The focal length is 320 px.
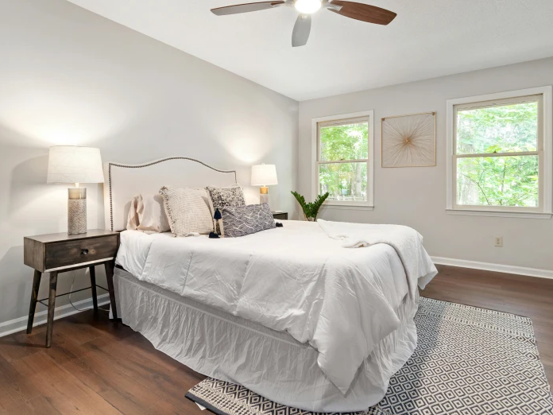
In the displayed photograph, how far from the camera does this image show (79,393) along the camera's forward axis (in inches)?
64.9

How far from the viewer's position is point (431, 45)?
3.28 metres

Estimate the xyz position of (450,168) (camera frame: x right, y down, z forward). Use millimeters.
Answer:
(2281, -515, 4177)

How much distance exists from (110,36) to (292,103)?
302cm

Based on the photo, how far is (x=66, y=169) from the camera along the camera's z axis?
2.29m

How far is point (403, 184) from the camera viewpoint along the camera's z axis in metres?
4.54

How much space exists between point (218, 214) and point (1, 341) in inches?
66.6

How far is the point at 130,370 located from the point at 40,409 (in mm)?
424

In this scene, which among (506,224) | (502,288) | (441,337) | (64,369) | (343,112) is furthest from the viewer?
(343,112)

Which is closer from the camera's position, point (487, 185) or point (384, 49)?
point (384, 49)

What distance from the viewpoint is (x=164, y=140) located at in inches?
133

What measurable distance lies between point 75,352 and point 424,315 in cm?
256

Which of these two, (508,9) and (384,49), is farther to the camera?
(384,49)

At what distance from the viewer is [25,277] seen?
8.06ft

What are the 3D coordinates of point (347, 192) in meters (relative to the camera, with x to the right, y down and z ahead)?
(1.13, -0.23, 5.09)

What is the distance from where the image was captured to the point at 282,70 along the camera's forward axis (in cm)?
400

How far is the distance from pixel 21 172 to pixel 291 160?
3670 millimetres

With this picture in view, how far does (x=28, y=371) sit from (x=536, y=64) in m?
5.40

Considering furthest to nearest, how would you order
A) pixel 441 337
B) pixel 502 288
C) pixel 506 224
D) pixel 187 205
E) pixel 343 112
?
pixel 343 112
pixel 506 224
pixel 502 288
pixel 187 205
pixel 441 337

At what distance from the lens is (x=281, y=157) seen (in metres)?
5.12

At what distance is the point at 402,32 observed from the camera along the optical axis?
3.00m

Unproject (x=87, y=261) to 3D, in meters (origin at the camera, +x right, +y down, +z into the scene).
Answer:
(-1.35, 0.39, 2.31)

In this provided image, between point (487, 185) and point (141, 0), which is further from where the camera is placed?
point (487, 185)
